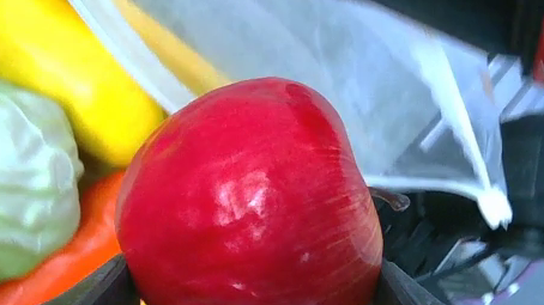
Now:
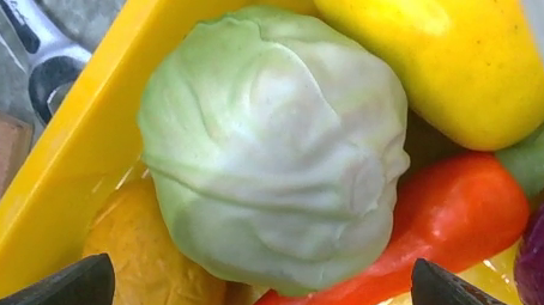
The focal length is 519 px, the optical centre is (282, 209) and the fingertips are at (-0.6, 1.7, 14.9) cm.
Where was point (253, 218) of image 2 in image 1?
out of view
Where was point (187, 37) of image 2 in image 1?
out of view
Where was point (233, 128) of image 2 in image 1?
out of view
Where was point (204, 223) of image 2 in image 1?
out of view
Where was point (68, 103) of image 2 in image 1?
out of view
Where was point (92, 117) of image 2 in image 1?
out of view
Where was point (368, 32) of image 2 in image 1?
[39, 91]
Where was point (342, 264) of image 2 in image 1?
[52, 233]
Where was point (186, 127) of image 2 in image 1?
out of view
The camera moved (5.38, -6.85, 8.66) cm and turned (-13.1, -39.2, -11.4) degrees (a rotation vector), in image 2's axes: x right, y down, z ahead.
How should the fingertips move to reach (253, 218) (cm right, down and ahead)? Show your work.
In image 1: out of view, so can't triangulate
Depth by eye ≈ 14.5 cm
Right of the camera = (x − centre x) × depth ÷ focal length = (253 − 282) × 14.5 ÷ 519 = -0.8 cm
Down from the camera = (y − centre y) × depth ÷ focal length = (218 − 209) × 14.5 ÷ 519 = 0.3 cm
From the fingertips = (right, down, depth) − fingertips = (-0.8, 0.3, 14.5) − (-0.6, 1.7, 14.9) = (-0.2, -1.4, -0.4) cm
If I closed now, would that point be between the fingertips? maybe
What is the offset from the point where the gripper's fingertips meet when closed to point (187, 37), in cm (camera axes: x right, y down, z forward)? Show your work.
In image 1: out of view, so can't triangulate
Depth by eye ≈ 17.1 cm
Right of the camera = (x − centre x) × depth ÷ focal length = (187 − 282) × 17.1 ÷ 519 = -3.1 cm
Down from the camera = (y − centre y) × depth ÷ focal length = (37 − 209) × 17.1 ÷ 519 = -5.7 cm
From the fingertips = (right, down, depth) − fingertips = (-3.1, -5.7, 17.1) − (-0.6, 1.7, 14.9) = (-2.5, -7.4, 2.2) cm
If I closed now, would that point be between the fingertips? no
